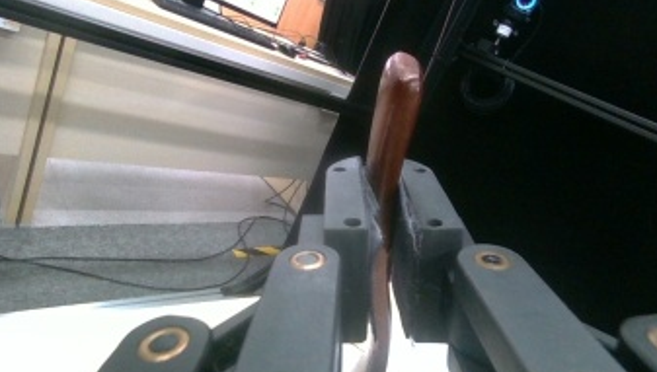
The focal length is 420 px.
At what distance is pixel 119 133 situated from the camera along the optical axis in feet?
4.420

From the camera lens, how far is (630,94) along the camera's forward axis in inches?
41.62

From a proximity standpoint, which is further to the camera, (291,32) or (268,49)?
(291,32)

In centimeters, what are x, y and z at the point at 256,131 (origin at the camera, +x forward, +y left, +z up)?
(171.5, 29.2, 22.3)

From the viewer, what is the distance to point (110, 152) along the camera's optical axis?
4.481 ft

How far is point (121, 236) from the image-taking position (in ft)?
4.906

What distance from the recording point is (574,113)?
1.161 meters

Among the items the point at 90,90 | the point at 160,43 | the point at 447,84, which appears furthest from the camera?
the point at 447,84

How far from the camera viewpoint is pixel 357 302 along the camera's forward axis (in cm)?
8.0

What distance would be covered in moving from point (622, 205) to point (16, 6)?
136.3cm

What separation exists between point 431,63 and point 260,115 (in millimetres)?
711

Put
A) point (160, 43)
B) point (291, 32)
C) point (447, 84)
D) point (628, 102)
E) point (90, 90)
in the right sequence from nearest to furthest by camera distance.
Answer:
point (160, 43)
point (628, 102)
point (90, 90)
point (447, 84)
point (291, 32)

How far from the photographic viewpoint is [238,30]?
1.578 metres

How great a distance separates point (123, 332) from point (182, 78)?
1.190 m

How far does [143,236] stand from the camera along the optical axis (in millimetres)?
1546

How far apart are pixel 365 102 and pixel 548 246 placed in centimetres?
67.6

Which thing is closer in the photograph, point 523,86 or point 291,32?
point 523,86

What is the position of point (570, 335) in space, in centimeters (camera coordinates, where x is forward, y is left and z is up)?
(5.4, -3.1, -1.9)

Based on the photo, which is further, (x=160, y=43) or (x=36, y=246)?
(x=36, y=246)

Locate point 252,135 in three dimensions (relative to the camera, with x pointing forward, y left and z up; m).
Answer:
(1.713, 0.307, 0.207)

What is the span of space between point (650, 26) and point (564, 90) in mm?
246

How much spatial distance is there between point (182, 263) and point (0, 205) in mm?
573

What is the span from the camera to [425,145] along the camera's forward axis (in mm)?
1487
